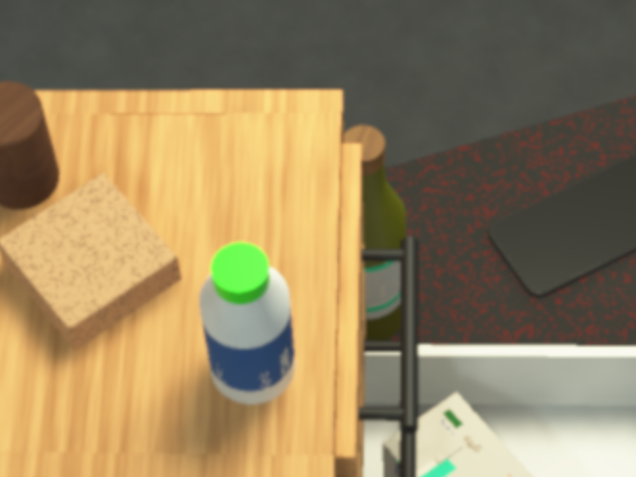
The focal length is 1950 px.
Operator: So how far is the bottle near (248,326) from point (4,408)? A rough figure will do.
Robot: about 164 mm
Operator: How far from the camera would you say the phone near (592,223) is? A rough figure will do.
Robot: about 1570 mm
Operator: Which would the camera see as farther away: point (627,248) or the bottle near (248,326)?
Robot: point (627,248)
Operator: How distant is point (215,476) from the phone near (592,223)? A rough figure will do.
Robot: about 592 mm
